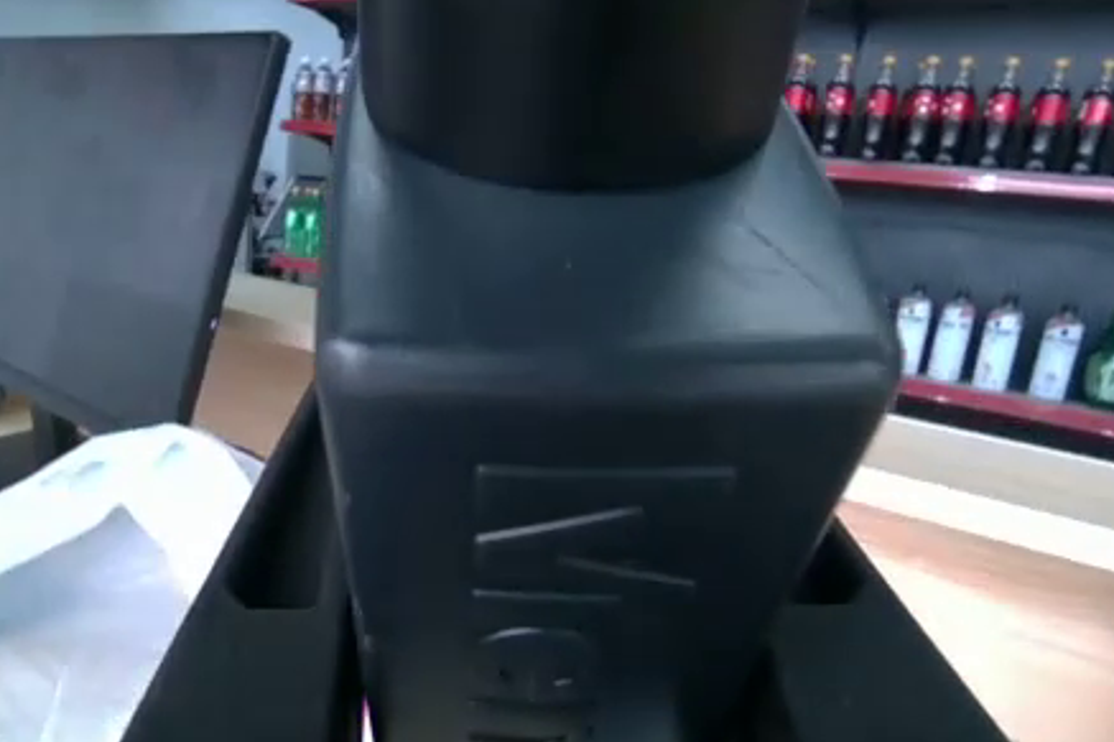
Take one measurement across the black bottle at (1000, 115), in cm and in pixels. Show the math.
Physical size: about 20.0 cm
Opposite edges: (996, 168), (1005, 61)
Size in the image = sqrt((1005 - 996)^2 + (168 - 61)^2) = 107 px
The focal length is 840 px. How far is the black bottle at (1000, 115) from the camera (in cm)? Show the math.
Depth = focal length * physical size / size in the image = 840 * 20.0 / 107 = 157.0 cm
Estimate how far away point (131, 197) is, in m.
0.557
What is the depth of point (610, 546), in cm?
6.2
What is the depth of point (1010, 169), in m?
1.555
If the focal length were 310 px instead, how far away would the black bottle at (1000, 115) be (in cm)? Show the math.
Depth = focal length * physical size / size in the image = 310 * 20.0 / 107 = 57.9 cm
